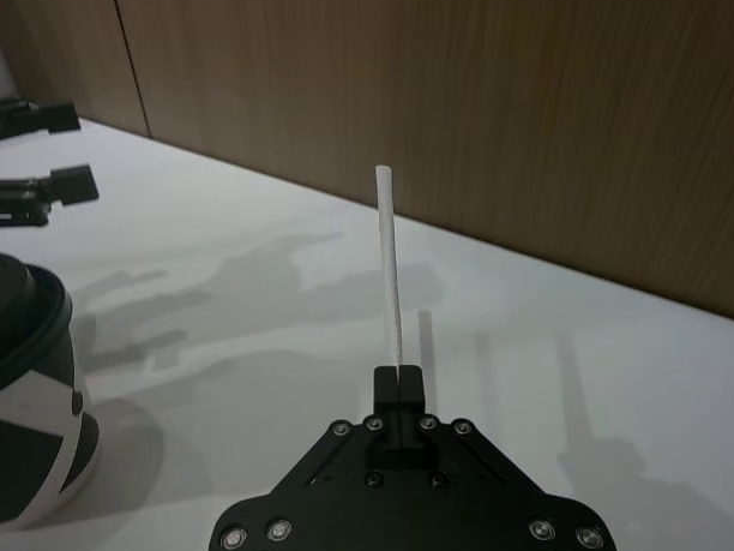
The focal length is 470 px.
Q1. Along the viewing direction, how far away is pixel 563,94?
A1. Around 0.313 m

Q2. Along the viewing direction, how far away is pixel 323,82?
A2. Around 0.424 m

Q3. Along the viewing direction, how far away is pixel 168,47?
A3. Around 0.519 m

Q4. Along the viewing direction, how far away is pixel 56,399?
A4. Around 0.190 m

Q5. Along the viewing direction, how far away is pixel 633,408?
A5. Around 0.263 m

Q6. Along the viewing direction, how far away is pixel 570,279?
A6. Around 0.362 m

